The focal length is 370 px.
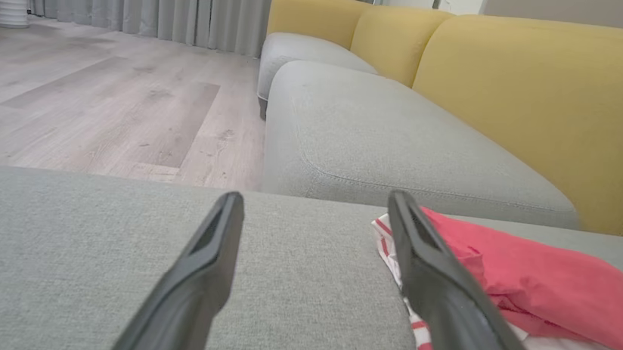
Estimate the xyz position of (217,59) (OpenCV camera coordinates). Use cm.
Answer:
(-75.7, -93.1, 295.7)

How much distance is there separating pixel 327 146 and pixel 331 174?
0.079 m

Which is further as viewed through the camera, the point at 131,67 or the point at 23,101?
the point at 131,67

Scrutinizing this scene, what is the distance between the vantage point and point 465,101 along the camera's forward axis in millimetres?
1194

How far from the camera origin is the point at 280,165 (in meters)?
0.697

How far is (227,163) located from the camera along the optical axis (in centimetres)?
128.5

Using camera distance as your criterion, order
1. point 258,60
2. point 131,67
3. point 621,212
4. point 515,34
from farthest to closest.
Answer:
point 258,60 → point 131,67 → point 515,34 → point 621,212

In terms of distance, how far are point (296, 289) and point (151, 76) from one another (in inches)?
84.30

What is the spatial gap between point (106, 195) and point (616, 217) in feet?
2.700

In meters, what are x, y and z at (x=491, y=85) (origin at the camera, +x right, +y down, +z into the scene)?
(0.528, -0.266, 1.078)

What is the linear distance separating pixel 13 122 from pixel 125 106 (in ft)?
1.412

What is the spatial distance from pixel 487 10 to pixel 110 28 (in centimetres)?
306.7

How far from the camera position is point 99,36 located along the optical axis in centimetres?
284.8

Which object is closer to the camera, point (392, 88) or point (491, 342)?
point (491, 342)

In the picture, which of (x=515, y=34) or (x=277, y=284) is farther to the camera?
(x=515, y=34)

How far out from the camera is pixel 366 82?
1247mm

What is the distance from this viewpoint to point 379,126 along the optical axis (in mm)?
749

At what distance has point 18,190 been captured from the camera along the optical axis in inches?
12.41

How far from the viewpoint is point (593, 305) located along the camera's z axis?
242 millimetres

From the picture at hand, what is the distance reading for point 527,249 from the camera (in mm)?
282

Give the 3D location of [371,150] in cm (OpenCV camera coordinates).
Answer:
(10.4, -4.2, 64.1)

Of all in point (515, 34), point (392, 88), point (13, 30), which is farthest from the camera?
point (13, 30)
